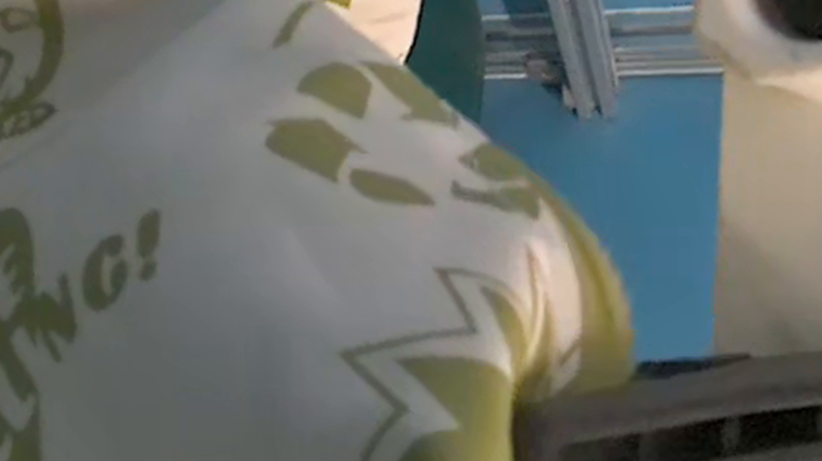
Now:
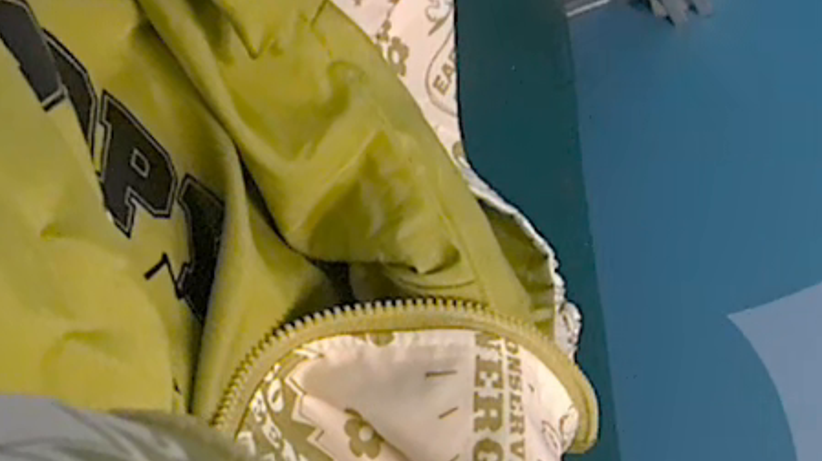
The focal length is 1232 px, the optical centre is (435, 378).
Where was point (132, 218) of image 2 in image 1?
hidden
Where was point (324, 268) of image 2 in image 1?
hidden
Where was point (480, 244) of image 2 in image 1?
hidden
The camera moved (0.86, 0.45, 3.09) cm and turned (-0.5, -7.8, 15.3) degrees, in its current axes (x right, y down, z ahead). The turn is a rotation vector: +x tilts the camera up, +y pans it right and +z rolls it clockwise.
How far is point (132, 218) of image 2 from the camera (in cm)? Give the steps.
Match in image 1: hidden, so can't triangulate
Estimated depth ~ 36.2 cm
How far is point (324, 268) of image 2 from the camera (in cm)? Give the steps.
Match in image 1: hidden, so can't triangulate
Estimated depth ~ 42.6 cm
